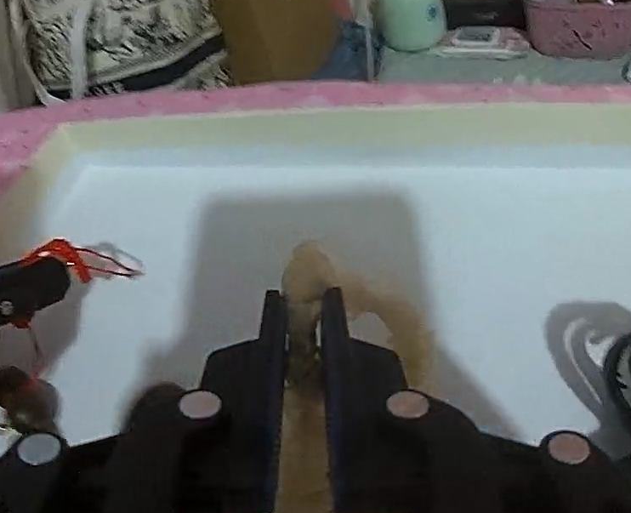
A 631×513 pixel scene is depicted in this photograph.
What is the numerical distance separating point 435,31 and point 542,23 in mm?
182

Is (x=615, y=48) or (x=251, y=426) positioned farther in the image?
(x=615, y=48)

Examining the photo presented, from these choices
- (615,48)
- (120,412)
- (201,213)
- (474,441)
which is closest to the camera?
(474,441)

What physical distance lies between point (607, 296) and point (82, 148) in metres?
0.275

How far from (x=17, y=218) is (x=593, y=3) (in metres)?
0.770

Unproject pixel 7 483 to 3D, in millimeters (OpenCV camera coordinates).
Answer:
(-40, 32, 56)

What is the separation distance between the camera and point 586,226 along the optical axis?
0.185 meters

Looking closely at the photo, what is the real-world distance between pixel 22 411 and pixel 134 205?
12.3 centimetres

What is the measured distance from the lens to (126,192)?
0.266 metres

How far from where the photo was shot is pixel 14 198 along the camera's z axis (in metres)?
0.246

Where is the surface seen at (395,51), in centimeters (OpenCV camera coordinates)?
(13.6, -34.0, 82.4)

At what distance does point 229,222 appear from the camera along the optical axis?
9.25 inches

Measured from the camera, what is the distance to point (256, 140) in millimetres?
239

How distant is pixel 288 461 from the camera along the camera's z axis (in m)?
0.136

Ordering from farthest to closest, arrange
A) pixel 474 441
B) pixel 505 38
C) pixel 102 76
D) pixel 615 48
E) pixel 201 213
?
1. pixel 505 38
2. pixel 615 48
3. pixel 102 76
4. pixel 201 213
5. pixel 474 441

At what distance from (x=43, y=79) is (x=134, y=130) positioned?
0.440m

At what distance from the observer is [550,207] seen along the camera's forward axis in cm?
19.4

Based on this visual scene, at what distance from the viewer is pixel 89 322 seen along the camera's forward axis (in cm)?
21.8

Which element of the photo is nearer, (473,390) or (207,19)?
(473,390)

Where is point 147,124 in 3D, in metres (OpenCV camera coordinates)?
(-0.086, -0.066, 0.252)

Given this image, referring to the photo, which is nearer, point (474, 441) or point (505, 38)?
point (474, 441)

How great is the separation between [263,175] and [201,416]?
18.3 cm

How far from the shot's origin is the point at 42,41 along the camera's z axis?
1.804ft
